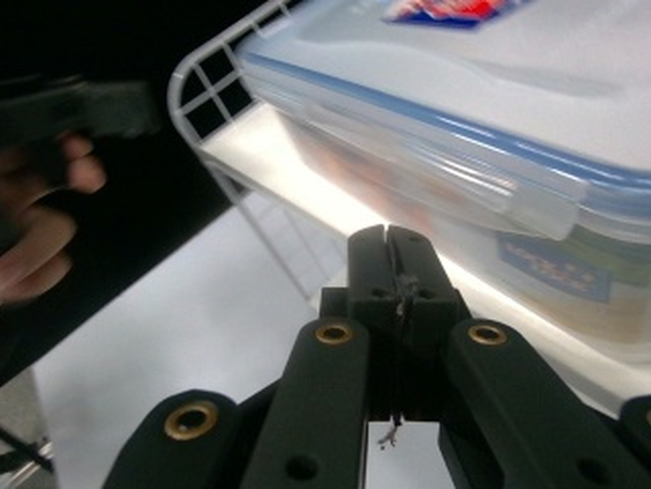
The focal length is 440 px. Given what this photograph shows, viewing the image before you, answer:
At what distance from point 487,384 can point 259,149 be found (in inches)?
9.24

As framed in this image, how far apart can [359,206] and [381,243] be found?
10.2 cm

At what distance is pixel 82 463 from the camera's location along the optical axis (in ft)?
1.37

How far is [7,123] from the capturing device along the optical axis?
0.21 m

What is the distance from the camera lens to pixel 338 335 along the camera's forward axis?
73 mm

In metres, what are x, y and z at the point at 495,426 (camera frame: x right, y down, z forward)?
(0.022, 0.024, 0.056)

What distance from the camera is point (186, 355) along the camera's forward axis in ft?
1.50

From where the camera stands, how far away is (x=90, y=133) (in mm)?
233

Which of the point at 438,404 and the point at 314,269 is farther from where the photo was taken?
the point at 314,269

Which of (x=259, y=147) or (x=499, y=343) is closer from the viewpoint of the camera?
(x=499, y=343)

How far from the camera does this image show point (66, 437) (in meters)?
0.45

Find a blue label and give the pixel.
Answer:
[562, 272]

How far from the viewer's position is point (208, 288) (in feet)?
1.70

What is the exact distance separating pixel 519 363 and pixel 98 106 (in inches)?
8.97

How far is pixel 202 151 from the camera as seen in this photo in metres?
0.31

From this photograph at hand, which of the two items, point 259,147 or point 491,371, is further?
point 259,147

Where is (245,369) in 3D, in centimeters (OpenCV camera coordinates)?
(-7.5, 11.7, 41.7)
